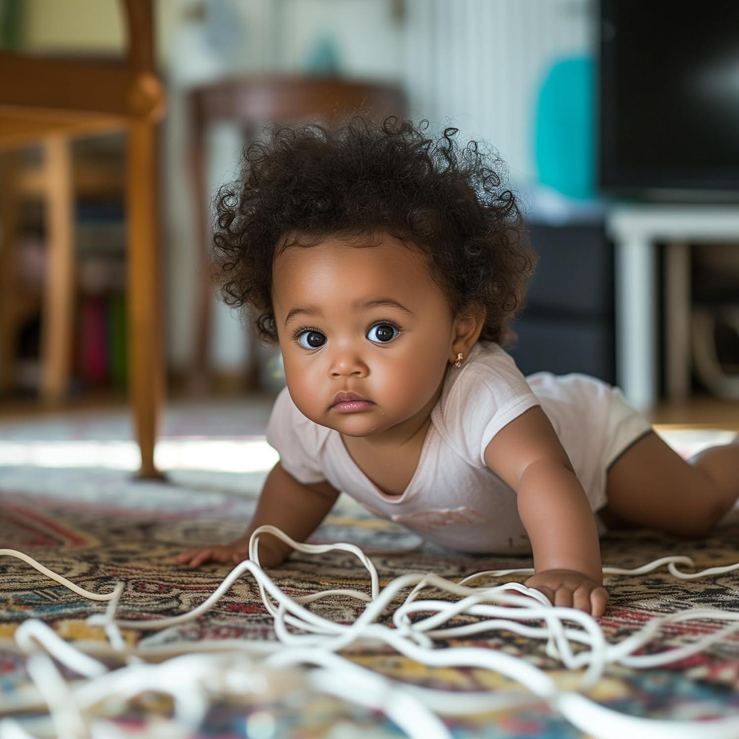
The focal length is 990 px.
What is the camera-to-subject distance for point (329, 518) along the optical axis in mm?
1091

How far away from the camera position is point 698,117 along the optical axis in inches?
92.4

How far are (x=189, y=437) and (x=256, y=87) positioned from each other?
47.2 inches

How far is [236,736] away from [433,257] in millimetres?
407

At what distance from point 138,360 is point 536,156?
64.3 inches

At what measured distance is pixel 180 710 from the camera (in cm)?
43

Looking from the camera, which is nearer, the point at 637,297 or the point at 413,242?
the point at 413,242

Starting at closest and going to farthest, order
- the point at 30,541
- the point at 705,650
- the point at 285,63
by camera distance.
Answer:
the point at 705,650
the point at 30,541
the point at 285,63

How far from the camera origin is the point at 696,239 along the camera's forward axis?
2273mm

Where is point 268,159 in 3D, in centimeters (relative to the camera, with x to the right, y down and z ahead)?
(-8, -16, 78)

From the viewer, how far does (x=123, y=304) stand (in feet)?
10.1

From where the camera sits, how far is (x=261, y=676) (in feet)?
1.44

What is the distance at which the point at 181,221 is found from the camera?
3205 millimetres

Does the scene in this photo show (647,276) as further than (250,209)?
Yes

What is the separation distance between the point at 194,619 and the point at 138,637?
0.05 metres

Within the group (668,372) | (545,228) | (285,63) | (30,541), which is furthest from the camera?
(285,63)

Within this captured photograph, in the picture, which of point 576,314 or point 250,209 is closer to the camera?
point 250,209

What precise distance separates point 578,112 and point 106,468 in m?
1.73

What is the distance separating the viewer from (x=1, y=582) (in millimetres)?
677

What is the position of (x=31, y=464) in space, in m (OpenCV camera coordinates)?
(-0.51, 0.14, 1.49)

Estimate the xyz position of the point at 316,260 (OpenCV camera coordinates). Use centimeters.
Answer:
(-4, -8, 70)

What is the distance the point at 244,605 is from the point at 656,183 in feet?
6.49

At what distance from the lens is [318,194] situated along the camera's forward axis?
72 cm
